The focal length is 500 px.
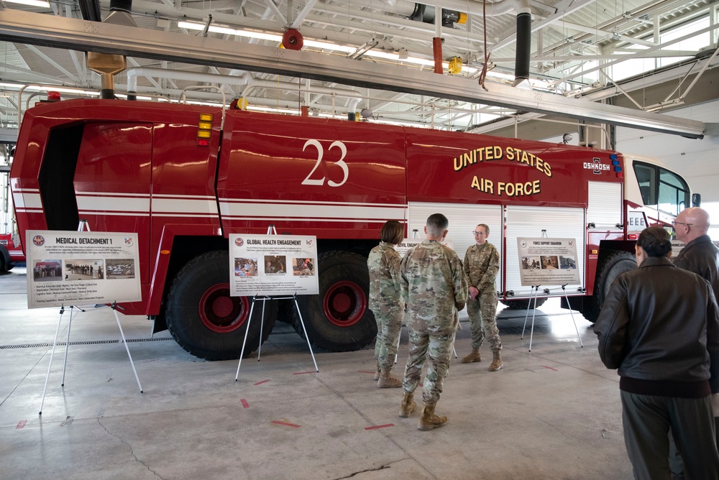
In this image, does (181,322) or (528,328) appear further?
(528,328)

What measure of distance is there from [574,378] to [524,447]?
235 centimetres

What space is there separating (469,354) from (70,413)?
185 inches

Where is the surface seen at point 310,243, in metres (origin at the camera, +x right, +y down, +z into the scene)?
(-0.62, 0.04, 6.32)

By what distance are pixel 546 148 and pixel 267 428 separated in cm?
652

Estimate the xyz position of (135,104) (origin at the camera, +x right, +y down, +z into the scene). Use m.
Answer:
(-2.78, -1.68, 6.21)

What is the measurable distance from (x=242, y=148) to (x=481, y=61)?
1036 centimetres

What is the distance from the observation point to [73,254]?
17.0 feet

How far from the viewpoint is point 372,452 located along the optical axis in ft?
12.7

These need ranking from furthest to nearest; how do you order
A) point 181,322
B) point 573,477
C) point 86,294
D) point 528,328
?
point 528,328 > point 181,322 > point 86,294 > point 573,477

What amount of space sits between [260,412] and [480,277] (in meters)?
3.39

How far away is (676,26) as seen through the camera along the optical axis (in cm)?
1456

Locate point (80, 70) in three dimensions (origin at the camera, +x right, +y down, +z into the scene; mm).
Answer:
(-8016, -4880, 14352)

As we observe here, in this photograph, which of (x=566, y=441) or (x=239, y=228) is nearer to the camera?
(x=566, y=441)

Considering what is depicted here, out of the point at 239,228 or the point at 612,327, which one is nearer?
the point at 612,327

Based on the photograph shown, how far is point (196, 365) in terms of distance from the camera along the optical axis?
6.44m

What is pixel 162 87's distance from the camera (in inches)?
671

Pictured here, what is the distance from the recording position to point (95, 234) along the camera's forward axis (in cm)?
530

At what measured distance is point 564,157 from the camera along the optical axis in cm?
861

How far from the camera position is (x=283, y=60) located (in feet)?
22.8

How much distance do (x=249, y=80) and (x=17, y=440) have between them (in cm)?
1050

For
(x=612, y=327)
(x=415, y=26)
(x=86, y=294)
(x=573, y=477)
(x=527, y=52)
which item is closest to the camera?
(x=612, y=327)

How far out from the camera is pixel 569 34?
15.6 m
